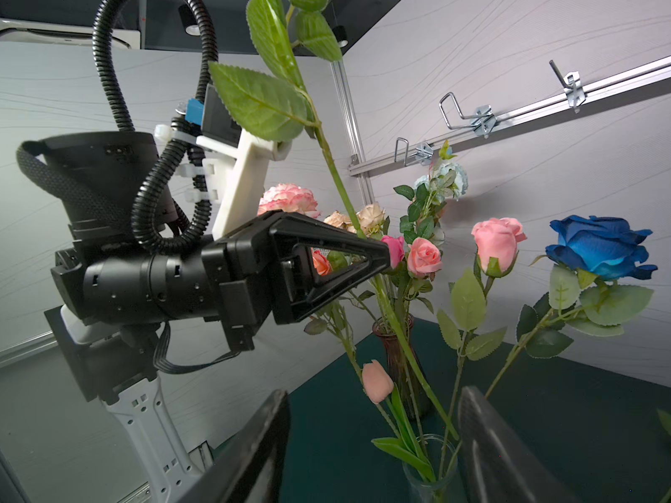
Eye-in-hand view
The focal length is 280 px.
Q1. For alignment with the small pink rose at 425,255, what lateral step should the arm take?
(1) right 3.4 in
(2) left 3.4 in
A1. (1) right 3.4 in

Q2. How far forward along the approach axis does the small pink rose at 425,255 sit relative to the gripper's fingertips?
(1) 25.5 in
(2) 12.4 in
(3) 6.1 in
A2. (2) 12.4 in

